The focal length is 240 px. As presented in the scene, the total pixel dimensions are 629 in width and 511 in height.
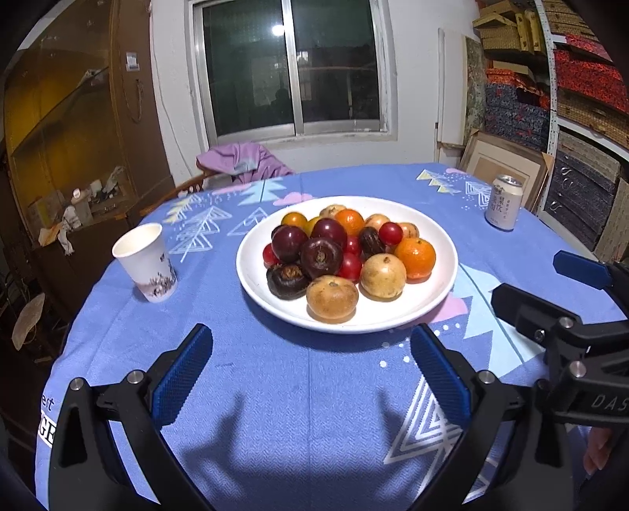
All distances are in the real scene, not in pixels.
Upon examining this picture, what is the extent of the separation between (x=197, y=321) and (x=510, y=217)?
1.644 feet

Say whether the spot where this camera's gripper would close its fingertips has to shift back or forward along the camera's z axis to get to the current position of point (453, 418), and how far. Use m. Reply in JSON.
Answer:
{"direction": "back", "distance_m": 0.072}

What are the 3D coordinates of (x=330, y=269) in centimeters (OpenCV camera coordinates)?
(1.8, 1.0, 23.2)

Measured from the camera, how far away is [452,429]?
4.93 inches

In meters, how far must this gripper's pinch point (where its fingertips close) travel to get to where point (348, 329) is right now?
0.056

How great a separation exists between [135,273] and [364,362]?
0.868 feet

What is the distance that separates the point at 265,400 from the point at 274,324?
0.080m

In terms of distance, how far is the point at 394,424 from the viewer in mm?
141

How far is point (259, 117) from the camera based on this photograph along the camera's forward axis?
1270mm

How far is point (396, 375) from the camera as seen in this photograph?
17.3 centimetres

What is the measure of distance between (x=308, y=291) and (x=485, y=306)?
19.8 cm

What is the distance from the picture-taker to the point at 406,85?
1.078m

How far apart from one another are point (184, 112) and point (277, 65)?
1.982 ft

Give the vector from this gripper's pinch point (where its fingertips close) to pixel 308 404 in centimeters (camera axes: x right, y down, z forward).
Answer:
(-0.1, 7.8, 3.3)

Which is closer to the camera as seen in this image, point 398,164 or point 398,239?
point 398,239

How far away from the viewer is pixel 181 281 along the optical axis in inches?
11.69

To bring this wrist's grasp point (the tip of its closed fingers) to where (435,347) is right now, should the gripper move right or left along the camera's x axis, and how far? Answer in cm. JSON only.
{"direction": "right", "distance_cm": 5.2}

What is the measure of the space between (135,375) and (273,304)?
0.550ft

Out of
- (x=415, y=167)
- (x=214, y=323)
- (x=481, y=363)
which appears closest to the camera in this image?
(x=481, y=363)

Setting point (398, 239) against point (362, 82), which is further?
point (362, 82)

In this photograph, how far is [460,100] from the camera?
1.073 m

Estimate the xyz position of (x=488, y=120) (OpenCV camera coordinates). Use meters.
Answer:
(1.181, -0.922, 1.079)

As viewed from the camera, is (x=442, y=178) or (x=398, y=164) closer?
(x=442, y=178)

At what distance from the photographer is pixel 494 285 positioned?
23.6 cm

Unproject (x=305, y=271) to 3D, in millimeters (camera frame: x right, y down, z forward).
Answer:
(-5, 12, 240)

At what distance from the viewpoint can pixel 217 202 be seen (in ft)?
1.655

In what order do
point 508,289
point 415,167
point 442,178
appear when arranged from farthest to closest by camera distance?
1. point 415,167
2. point 442,178
3. point 508,289
